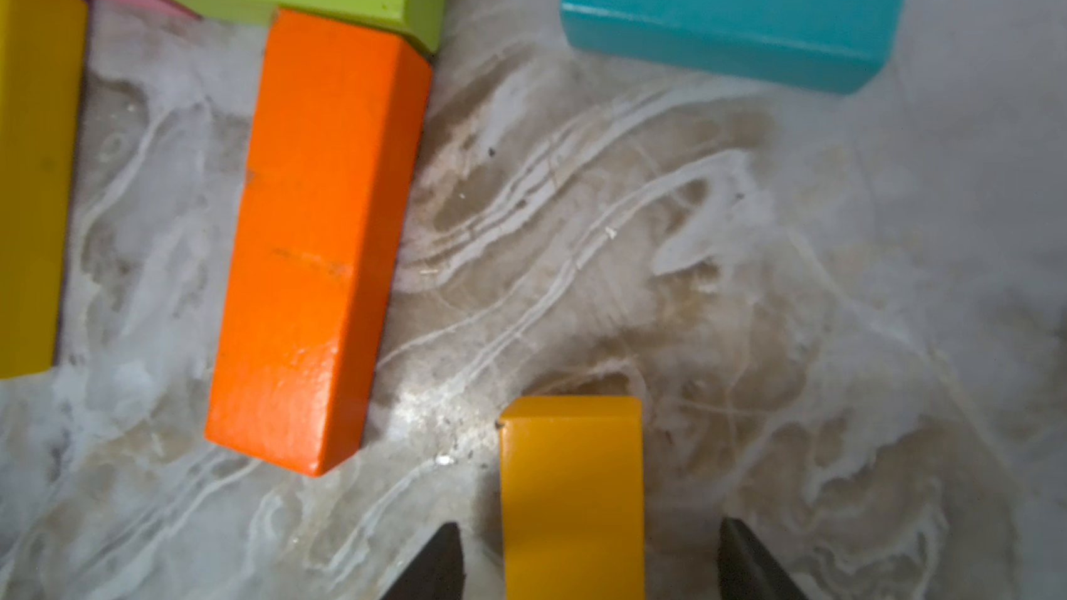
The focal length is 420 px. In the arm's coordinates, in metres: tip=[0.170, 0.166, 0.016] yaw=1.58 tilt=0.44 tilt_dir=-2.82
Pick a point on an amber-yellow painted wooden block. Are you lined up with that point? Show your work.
Amber-yellow painted wooden block: at (572, 452)
Spot straight below the gripper: (596, 544)
Error right in the picture ≈ -0.003 m
Error up in the picture ≈ 0.025 m
Picture right, in the arm's axes = (cos(yaw), sin(yaw)) = (cos(1.58), sin(1.58)) = (-0.009, 1.000)
Picture up, in the arm's axes = (-sin(yaw), cos(yaw)) = (-1.000, -0.009)
Move = error right × picture right + error up × picture up = -0.003 × (-0.009, 1.000) + 0.025 × (-1.000, -0.009) = (-0.025, -0.003) m
Goal = tip + move = (0.170, 0.166) + (-0.025, -0.003) = (0.145, 0.163) m
Distance to move = √((-0.025)² + (-0.003)²) = 0.025 m
Lined up (within 0.02 m)? 0.025 ≥ 0.02, so no
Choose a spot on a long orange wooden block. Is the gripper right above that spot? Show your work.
Long orange wooden block: at (320, 236)
Spot straight below the gripper: (596, 544)
Error right in the picture ≈ -0.055 m
Error up in the picture ≈ 0.064 m
Picture right, in the arm's axes = (cos(yaw), sin(yaw)) = (cos(1.58), sin(1.58)) = (-0.009, 1.000)
Picture up, in the arm's axes = (-sin(yaw), cos(yaw)) = (-1.000, -0.009)
Move = error right × picture right + error up × picture up = -0.055 × (-0.009, 1.000) + 0.064 × (-1.000, -0.009) = (-0.064, -0.056) m
Goal = tip + move = (0.170, 0.166) + (-0.064, -0.056) = (0.106, 0.110) m
Distance to move = √((-0.064)² + (-0.056)²) = 0.085 m
Lined up (within 0.02 m)? 0.085 ≥ 0.02, so no
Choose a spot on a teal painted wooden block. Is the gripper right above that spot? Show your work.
Teal painted wooden block: at (729, 3)
Spot straight below the gripper: (596, 544)
Error right in the picture ≈ 0.025 m
Error up in the picture ≈ 0.102 m
Picture right, in the arm's axes = (cos(yaw), sin(yaw)) = (cos(1.58), sin(1.58)) = (-0.009, 1.000)
Picture up, in the arm's axes = (-sin(yaw), cos(yaw)) = (-1.000, -0.009)
Move = error right × picture right + error up × picture up = 0.025 × (-0.009, 1.000) + 0.102 × (-1.000, -0.009) = (-0.102, 0.024) m
Goal = tip + move = (0.170, 0.166) + (-0.102, 0.024) = (0.068, 0.190) m
Distance to move = √((-0.102)² + 0.024²) = 0.105 m
Lined up (within 0.02 m)? 0.105 ≥ 0.02, so no
